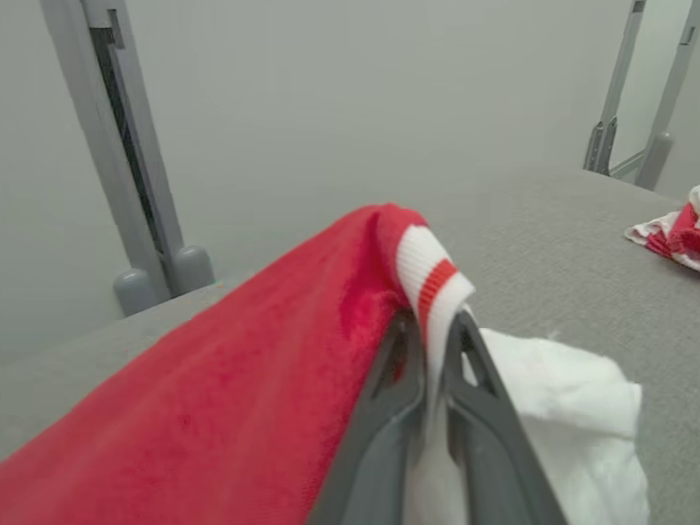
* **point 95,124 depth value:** 52.5 centimeters
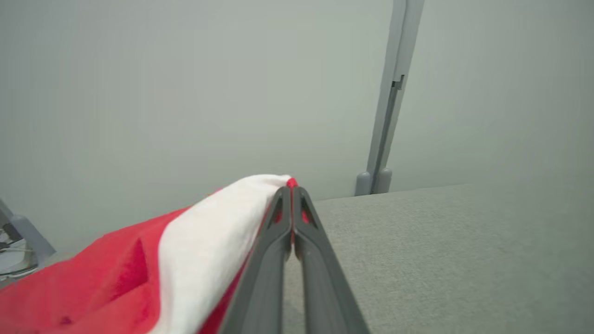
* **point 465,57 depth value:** 52.6 centimeters
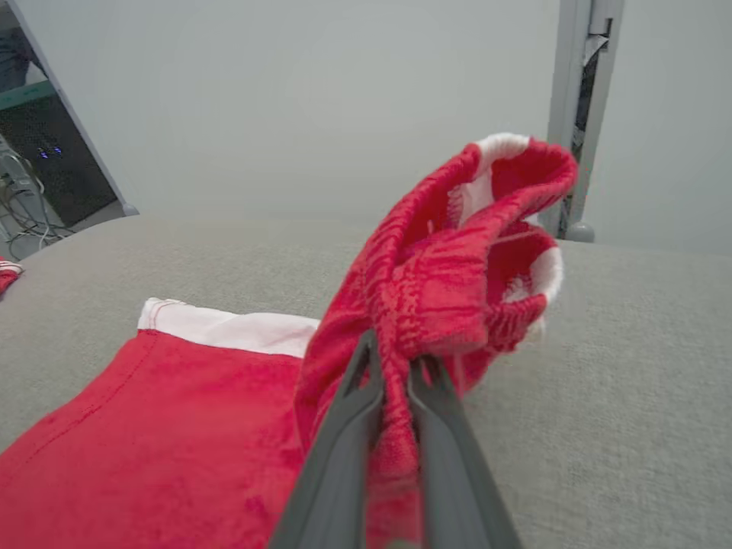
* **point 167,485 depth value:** 16.5 centimeters
